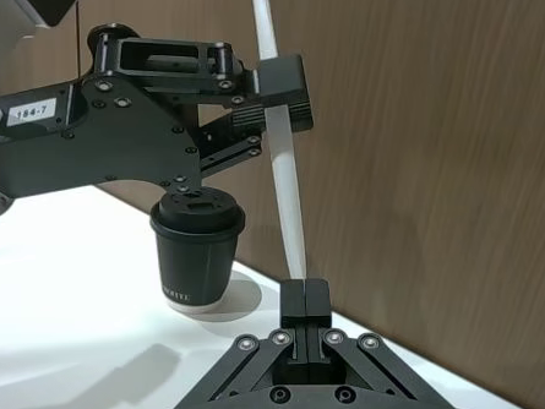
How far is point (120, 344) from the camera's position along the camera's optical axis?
42.1cm

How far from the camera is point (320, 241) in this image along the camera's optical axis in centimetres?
48.6

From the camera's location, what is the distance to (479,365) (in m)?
0.421

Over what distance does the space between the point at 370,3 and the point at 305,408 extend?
349 mm

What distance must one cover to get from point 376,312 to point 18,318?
13.03 inches

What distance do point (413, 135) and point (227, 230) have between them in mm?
179

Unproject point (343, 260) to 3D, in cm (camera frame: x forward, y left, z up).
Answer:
(47.6, -7.0, -5.5)

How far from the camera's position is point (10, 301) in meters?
0.455

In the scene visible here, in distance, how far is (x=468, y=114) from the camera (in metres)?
0.364

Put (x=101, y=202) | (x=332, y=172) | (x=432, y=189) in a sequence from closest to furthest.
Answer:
1. (x=432, y=189)
2. (x=332, y=172)
3. (x=101, y=202)

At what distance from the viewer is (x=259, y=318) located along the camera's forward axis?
472 mm

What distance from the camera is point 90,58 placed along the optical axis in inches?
25.48

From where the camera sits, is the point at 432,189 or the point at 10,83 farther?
the point at 10,83

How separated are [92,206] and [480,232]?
483 millimetres

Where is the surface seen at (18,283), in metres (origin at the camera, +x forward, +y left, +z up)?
(0.481, 0.253, -0.079)

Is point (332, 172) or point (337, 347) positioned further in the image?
point (332, 172)

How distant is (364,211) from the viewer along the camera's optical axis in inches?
17.51
